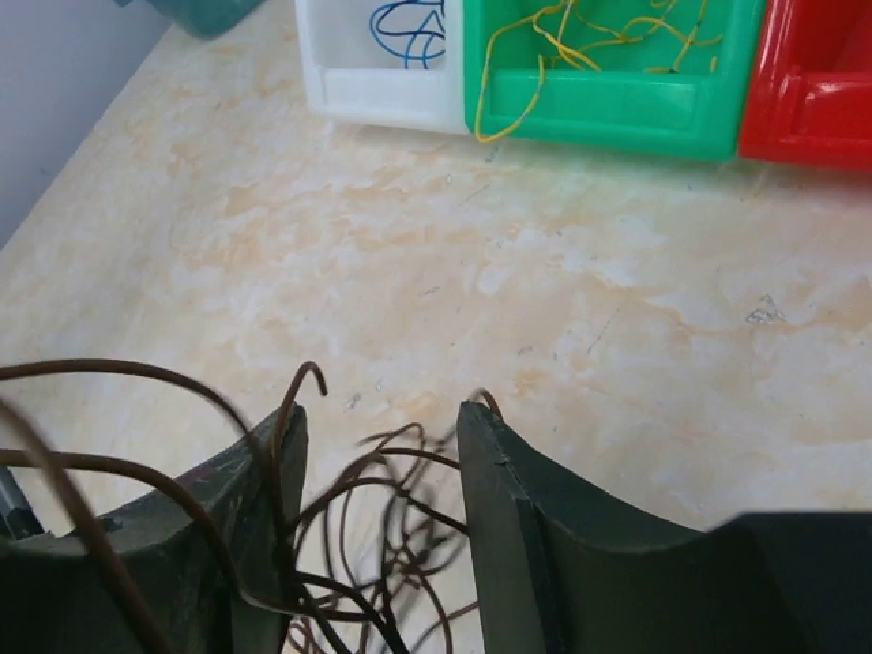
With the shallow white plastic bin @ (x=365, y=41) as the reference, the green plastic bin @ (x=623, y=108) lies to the right in the picture.
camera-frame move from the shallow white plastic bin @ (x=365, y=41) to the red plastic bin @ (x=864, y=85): 16.2cm right, 10.0cm down and 17.7cm back
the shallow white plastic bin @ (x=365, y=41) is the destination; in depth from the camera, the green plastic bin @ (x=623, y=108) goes farther
